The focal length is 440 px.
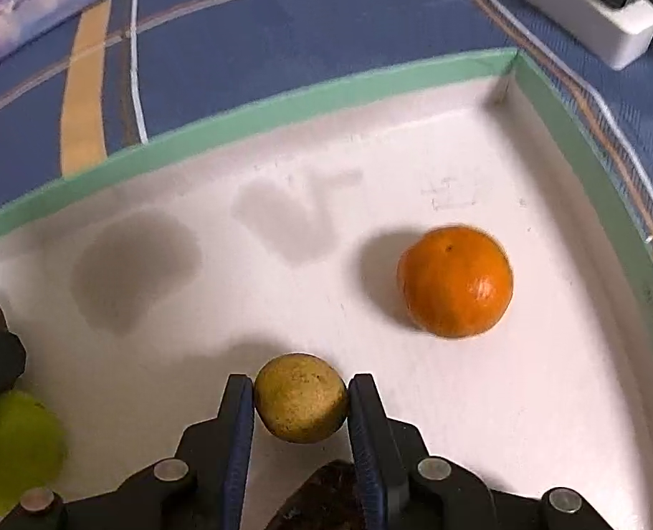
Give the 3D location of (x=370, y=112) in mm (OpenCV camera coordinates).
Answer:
(17, -59, 163)

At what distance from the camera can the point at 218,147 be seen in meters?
0.159

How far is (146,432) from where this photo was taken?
137 millimetres

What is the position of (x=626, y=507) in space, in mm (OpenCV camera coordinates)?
(106, 82, 109)

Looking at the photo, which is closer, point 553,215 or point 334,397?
point 334,397

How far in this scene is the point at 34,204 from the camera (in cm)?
15.2

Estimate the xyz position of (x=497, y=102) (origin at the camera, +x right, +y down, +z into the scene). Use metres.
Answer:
(0.074, -0.069, 0.169)

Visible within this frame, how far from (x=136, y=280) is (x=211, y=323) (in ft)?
0.123

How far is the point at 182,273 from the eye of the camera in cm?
15.8

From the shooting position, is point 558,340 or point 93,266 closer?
point 558,340

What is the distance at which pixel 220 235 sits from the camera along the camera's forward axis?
16.2 centimetres

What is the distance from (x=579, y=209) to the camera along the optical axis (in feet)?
0.470

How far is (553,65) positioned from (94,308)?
0.235 m

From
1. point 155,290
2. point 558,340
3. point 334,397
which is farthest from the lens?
point 155,290

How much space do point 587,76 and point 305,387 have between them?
0.199 meters

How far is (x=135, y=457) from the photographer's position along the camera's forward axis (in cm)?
13.4

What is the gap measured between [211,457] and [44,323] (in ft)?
0.409

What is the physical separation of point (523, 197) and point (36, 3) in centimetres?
34.0

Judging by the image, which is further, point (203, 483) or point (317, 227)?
point (317, 227)

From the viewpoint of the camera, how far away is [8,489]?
0.350ft

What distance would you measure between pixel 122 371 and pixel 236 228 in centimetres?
6.9

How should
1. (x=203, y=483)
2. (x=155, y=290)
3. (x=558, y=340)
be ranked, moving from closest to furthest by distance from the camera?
(x=203, y=483)
(x=558, y=340)
(x=155, y=290)

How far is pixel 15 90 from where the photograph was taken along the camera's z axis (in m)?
0.223
